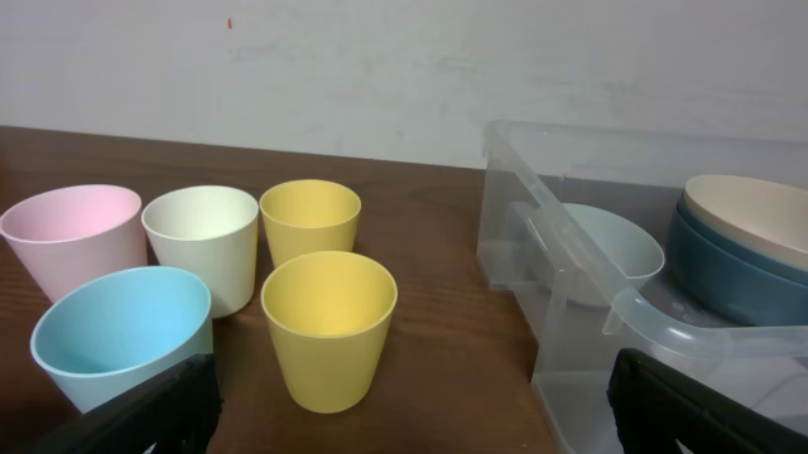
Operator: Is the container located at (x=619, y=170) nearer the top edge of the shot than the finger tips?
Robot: yes
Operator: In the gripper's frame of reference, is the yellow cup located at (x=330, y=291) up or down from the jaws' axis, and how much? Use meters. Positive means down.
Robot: +0.086
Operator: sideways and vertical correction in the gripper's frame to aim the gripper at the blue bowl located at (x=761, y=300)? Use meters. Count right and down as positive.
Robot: [+0.293, +0.129]
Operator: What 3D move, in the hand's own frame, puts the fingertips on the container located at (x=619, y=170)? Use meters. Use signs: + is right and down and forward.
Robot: [+0.209, +0.054, +0.316]
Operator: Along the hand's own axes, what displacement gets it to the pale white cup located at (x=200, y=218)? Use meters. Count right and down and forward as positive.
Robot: [-0.164, +0.064, +0.223]
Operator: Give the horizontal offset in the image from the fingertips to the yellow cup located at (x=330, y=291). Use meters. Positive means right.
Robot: -0.051
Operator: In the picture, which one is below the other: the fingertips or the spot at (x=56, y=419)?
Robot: the spot at (x=56, y=419)
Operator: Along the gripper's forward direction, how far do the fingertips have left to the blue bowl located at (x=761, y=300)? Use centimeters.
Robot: 20.4
